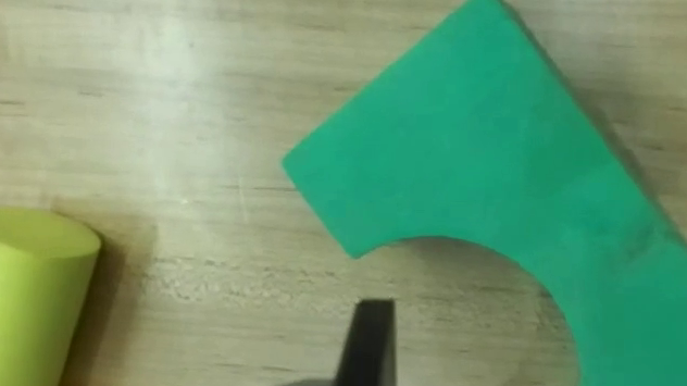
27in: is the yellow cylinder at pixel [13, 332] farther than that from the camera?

No

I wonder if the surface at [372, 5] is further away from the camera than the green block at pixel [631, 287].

Yes

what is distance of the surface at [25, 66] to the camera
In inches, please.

12.1

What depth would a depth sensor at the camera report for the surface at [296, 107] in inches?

10.7

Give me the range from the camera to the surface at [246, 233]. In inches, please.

11.2

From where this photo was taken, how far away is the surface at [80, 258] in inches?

11.1

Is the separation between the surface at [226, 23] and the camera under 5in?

No

